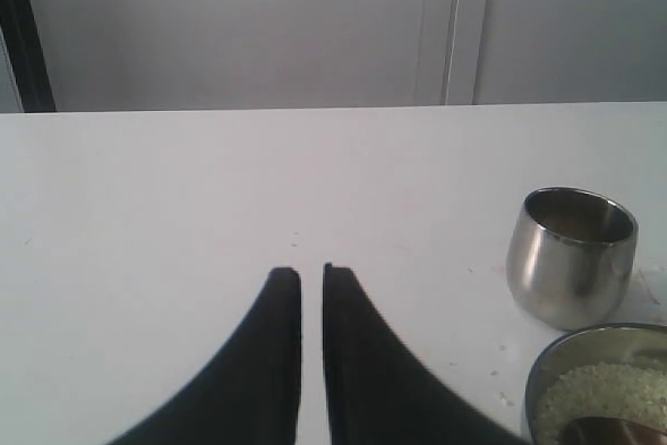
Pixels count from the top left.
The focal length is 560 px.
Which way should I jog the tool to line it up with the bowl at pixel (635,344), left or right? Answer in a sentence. The bowl at pixel (635,344) lies to the gripper's right.
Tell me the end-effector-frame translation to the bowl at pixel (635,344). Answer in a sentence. In the gripper frame, the offset from the fingertips to the bowl at pixel (635,344) is 19.5 centimeters to the right, 14.8 centimeters down and 17.3 centimeters forward.
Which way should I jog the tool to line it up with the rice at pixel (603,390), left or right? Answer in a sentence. The rice at pixel (603,390) lies to the gripper's right.
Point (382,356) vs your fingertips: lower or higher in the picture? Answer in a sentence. Point (382,356) is lower in the picture.
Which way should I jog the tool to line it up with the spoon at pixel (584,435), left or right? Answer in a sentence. The spoon at pixel (584,435) lies to the gripper's right.
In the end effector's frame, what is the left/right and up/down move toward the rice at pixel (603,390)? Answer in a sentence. In the gripper's own frame, pointing the fingers straight at the rice at pixel (603,390) calls for a shift of 17.3 centimeters to the right and 16.9 centimeters down.
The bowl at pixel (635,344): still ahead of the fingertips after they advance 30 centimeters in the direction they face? no
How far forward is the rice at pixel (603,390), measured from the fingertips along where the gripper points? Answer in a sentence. Ignoring sideways offset, the rice at pixel (603,390) is ahead of the fingertips along the gripper's pointing direction by 15.9 centimeters.
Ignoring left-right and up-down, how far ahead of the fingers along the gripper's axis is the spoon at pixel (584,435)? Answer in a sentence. Moving straight along its axis, the tool tip reaches the level of the spoon at pixel (584,435) after 13.5 centimeters.
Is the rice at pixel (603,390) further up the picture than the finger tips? No.
